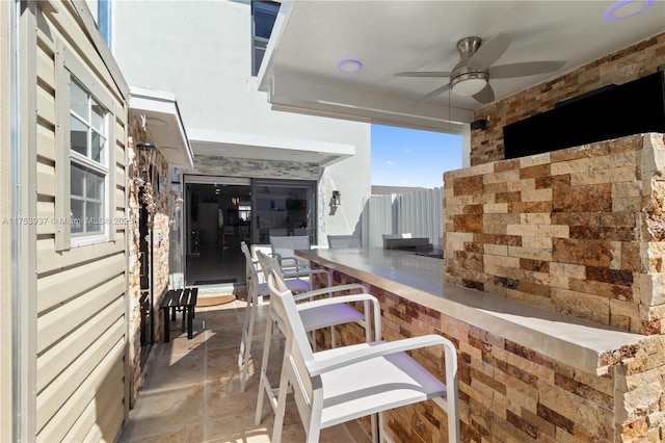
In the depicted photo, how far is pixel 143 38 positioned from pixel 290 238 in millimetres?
4619

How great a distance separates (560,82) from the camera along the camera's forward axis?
3781mm

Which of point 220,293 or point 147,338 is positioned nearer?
point 147,338

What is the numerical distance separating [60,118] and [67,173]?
9.7 inches

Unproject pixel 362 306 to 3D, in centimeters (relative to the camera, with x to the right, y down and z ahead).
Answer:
(21, 61, 229)

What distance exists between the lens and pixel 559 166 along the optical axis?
1023 millimetres

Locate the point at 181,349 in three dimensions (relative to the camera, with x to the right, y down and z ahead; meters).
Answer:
(-1.75, 1.49, 3.71)

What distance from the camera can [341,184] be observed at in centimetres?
743

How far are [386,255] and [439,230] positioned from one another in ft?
11.1

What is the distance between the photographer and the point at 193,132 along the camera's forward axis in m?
5.18

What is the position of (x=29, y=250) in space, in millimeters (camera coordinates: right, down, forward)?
(-1147, 108, 1209)

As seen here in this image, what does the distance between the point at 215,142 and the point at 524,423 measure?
5.43 metres

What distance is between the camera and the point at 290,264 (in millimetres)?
5551

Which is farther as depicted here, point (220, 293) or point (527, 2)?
point (220, 293)

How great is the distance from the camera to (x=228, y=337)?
4.10m

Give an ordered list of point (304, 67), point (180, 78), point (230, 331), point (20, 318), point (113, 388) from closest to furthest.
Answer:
1. point (20, 318)
2. point (113, 388)
3. point (304, 67)
4. point (230, 331)
5. point (180, 78)

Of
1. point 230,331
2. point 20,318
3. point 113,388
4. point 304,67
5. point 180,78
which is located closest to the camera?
point 20,318

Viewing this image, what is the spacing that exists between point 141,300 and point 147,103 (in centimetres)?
217

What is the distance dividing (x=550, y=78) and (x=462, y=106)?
3.86 feet

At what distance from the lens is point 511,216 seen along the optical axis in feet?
3.86

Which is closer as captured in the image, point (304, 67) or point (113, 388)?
point (113, 388)

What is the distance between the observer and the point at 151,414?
250 centimetres

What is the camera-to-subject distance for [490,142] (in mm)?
4750
